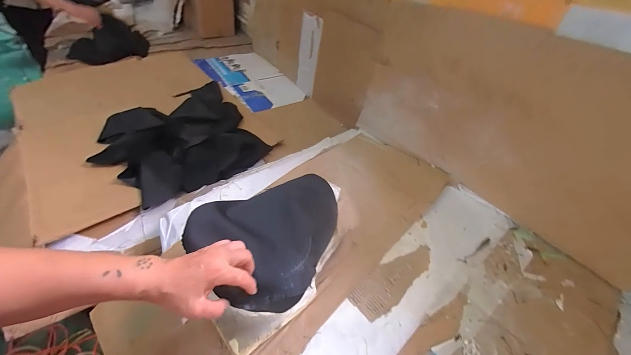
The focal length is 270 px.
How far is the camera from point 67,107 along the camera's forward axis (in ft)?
3.698

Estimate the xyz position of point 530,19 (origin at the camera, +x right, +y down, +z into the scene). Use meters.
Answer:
(0.466, -0.342, 0.576)

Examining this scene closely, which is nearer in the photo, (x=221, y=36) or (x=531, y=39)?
(x=531, y=39)

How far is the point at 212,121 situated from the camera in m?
1.088

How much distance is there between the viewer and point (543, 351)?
0.488 metres

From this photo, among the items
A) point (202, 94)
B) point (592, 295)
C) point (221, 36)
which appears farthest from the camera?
point (221, 36)

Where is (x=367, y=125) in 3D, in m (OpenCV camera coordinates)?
(0.194, -0.194, 0.999)

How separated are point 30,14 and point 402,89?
222.0cm

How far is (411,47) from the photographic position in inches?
32.18

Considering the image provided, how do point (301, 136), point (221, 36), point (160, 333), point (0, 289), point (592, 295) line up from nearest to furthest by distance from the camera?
1. point (0, 289)
2. point (160, 333)
3. point (592, 295)
4. point (301, 136)
5. point (221, 36)

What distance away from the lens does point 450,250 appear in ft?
2.121

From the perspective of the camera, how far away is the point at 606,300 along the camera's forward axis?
56.0cm

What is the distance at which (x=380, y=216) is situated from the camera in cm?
70.6

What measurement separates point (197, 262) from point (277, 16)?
1.536 metres

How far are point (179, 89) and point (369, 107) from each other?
927 mm

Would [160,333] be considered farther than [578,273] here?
No

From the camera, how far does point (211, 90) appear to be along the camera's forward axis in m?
1.283

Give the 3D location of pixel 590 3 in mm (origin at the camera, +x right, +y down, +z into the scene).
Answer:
(516, -326, 499)

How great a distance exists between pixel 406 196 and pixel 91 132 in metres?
1.186

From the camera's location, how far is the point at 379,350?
1.608 feet

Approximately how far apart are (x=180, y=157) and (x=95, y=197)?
0.327m

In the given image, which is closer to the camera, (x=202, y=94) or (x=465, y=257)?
(x=465, y=257)

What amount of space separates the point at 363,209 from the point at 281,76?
3.612 feet
